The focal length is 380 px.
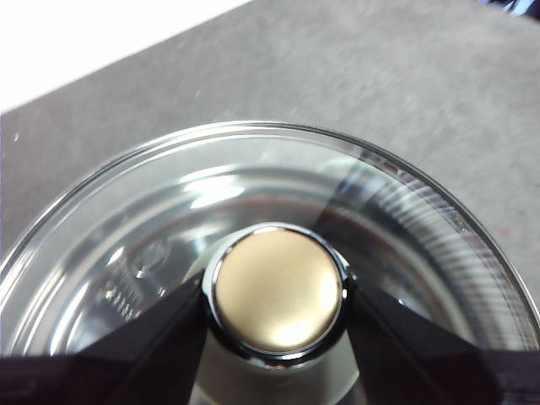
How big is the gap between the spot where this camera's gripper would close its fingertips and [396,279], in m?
0.08

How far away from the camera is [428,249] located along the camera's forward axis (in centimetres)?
18.1

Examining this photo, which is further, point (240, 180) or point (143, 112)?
point (143, 112)

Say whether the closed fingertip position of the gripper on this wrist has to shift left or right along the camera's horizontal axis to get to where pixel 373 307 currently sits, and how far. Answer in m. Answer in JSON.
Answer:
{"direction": "right", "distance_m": 0.025}

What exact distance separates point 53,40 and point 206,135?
408mm

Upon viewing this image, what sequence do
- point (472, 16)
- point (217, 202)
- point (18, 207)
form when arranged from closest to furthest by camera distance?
point (217, 202) → point (18, 207) → point (472, 16)

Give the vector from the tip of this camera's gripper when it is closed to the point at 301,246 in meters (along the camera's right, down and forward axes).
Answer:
(0.008, -0.014, -0.018)

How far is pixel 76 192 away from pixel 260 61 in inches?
17.52

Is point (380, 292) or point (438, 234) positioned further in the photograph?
point (438, 234)

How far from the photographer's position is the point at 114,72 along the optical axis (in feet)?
1.76

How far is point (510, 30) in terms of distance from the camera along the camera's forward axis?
0.64m

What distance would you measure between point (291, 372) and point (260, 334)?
26 mm

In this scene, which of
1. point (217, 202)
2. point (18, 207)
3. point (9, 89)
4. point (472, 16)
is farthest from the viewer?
point (472, 16)

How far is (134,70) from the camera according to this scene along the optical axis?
21.37 inches

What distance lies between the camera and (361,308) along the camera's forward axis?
104 millimetres

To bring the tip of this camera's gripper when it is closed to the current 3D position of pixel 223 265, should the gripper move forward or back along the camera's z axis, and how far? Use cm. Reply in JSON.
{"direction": "back", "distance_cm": 2.1}

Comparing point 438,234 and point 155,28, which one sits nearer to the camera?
point 438,234

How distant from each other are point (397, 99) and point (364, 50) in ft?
0.40

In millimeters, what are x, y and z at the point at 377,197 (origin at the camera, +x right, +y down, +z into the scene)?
(51, -3, 195)

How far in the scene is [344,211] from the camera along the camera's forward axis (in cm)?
19.8

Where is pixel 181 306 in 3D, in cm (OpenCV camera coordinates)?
(-2.5, 2.7, 10.1)

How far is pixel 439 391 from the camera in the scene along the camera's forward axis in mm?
68

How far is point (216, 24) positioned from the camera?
62.9 cm

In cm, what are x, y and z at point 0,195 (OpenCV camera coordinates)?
(-29.0, -0.8, 40.4)

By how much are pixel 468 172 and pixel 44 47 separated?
53.8 centimetres

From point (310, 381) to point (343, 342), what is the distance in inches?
0.63

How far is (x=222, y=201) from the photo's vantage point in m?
0.20
